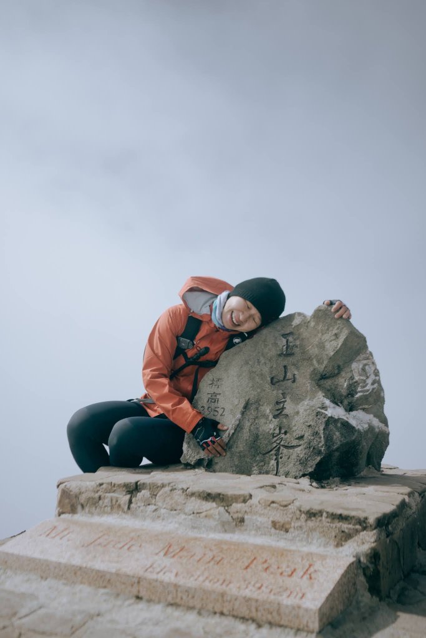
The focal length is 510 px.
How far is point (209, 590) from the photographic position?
210cm

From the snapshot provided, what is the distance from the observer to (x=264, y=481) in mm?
2918

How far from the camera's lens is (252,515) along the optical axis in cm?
257

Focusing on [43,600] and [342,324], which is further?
[342,324]

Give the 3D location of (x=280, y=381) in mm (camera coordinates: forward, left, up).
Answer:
(3393, -450, -415)

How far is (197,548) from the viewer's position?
2424 millimetres

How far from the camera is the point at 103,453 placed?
145 inches

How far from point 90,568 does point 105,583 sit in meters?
0.10

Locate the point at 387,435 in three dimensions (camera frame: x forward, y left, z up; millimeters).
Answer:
(3371, -1150, -770)

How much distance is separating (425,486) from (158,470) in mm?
1706

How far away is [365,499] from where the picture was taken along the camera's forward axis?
8.64 ft

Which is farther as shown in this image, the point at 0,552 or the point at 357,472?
the point at 357,472

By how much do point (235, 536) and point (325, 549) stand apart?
1.48ft

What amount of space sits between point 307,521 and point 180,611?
2.32ft

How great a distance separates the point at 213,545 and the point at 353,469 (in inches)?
45.7

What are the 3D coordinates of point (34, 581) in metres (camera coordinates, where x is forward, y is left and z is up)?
(2.47, 0.86, -1.27)

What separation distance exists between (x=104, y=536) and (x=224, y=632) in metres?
0.92

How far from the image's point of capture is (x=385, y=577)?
2.33m

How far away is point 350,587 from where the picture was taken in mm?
2154

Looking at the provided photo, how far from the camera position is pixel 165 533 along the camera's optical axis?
8.59 ft

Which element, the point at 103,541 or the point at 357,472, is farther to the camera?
the point at 357,472
